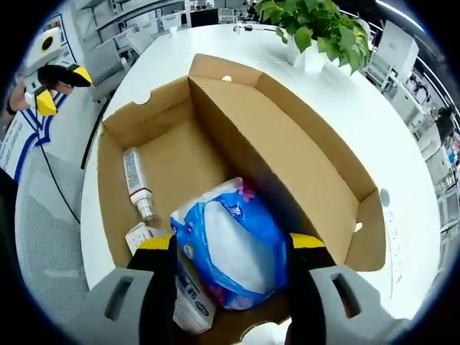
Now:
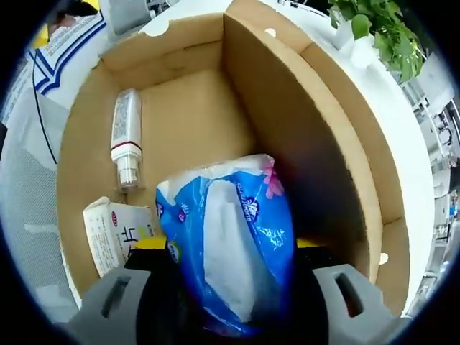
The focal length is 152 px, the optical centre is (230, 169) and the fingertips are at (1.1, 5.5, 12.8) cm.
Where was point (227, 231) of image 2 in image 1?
[222, 229]
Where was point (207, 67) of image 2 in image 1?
[185, 119]
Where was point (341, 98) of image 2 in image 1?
[294, 116]
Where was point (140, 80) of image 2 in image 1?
[137, 139]
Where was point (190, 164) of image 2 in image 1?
[189, 196]
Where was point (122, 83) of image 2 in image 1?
[123, 142]
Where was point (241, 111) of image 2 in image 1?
[215, 149]
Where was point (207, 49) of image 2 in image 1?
[182, 106]
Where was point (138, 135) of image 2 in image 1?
[146, 182]
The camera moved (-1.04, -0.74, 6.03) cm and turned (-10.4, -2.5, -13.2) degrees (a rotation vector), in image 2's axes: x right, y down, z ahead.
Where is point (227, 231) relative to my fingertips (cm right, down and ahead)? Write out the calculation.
Same point in image 1: (222, 229)
Lens distortion: small
Without the rotation = (222, 229) rotated by (10.4, 2.5, 13.2) degrees = (219, 197)
Disparity in y = 197 − 231 = -34 px
Pixels from centre = 197 − 169 = 28 px
Depth = (focal length × move down − pixels from centre × move ahead) ÷ disparity = (152 × (-0.74) − 28 × 6.03) ÷ (-34) = (-112.48 − 168.84) ÷ (-34) = -281.32 ÷ (-34) = 8.3 cm
Right of the camera ≈ -0.2 cm
Down from the camera ≈ 3.6 cm
From the fingertips = (right, down, depth) − fingertips = (-0.2, 3.6, 8.3) − (1.1, 5.5, 12.8) = (-1.3, -1.9, -4.5) cm
Between the fingers? no
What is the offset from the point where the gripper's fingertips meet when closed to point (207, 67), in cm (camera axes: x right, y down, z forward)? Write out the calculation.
Same point in image 1: (185, 119)
Lens distortion: too large to triangulate
Estimated depth ≈ 17.1 cm
Right of the camera ≈ -3.2 cm
Down from the camera ≈ -14.0 cm
From the fingertips = (right, down, depth) − fingertips = (-3.2, -14.0, 17.1) − (1.1, 5.5, 12.8) = (-4.3, -19.5, 4.3) cm
Between the fingers? no
